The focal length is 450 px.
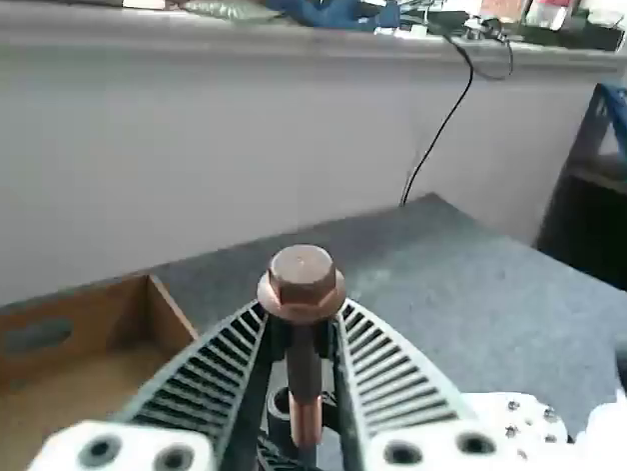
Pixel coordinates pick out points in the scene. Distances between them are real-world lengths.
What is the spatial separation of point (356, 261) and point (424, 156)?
27.1 centimetres

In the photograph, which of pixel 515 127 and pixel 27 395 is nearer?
pixel 27 395

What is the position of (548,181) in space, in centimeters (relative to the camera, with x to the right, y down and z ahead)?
(56.4, -13.0, 110.3)

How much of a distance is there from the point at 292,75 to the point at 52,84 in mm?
247

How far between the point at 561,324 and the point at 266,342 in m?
0.515

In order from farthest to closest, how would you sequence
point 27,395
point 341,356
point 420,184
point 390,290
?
1. point 420,184
2. point 390,290
3. point 27,395
4. point 341,356

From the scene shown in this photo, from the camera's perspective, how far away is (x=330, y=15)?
0.505 m

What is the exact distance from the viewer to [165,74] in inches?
16.48

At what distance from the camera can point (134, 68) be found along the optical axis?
0.398m

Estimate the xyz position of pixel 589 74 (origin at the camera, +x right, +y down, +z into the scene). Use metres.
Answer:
(0.590, -0.344, 0.977)

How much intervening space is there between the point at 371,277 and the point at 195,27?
1.074 feet

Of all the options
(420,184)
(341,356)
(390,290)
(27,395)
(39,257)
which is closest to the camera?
(341,356)

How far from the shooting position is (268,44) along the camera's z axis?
0.469 metres

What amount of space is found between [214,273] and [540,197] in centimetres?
91.8

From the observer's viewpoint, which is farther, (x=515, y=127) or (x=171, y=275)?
(x=515, y=127)

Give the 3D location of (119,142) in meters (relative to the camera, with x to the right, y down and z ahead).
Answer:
(-0.181, -0.087, 0.420)

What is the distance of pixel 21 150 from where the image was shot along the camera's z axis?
369mm

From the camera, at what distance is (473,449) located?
0.074 m

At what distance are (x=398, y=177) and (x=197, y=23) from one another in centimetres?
41.7

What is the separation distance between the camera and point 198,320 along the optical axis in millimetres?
423

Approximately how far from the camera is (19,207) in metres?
0.390

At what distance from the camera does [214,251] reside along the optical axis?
0.542m

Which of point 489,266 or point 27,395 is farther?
point 489,266
